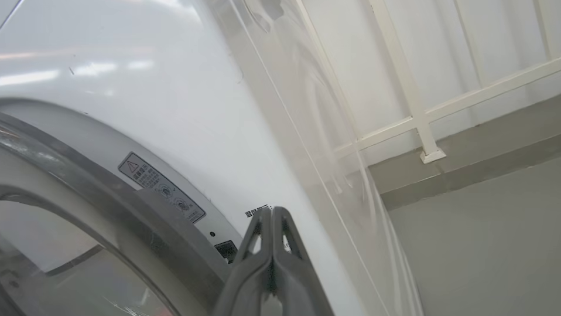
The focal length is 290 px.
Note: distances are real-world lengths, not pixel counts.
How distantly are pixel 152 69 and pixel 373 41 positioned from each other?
1045mm

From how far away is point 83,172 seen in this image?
0.501 feet

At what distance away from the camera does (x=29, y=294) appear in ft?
1.121

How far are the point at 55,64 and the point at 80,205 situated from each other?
0.115m

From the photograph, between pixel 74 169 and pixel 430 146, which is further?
pixel 430 146

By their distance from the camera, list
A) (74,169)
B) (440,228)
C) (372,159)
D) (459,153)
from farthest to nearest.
(372,159)
(459,153)
(440,228)
(74,169)

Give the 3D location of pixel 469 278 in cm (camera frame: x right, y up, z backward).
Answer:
(42.3, -26.8, -63.2)

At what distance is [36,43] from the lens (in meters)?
0.201

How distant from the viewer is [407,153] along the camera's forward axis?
1.188 m

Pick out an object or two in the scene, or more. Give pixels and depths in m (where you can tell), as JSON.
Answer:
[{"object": "warning sticker", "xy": [160, 187]}, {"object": "white railing", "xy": [415, 116], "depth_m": 1.040}]

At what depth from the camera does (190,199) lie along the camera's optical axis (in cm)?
18.4

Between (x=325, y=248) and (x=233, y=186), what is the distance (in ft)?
0.241

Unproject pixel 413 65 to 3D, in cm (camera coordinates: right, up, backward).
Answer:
(47.5, 33.0, -110.2)

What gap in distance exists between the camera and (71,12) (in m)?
0.189

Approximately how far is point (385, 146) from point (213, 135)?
1.096m

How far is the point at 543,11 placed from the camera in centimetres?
94.2

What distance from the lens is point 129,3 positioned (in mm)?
179

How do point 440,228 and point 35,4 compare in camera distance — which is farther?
point 440,228
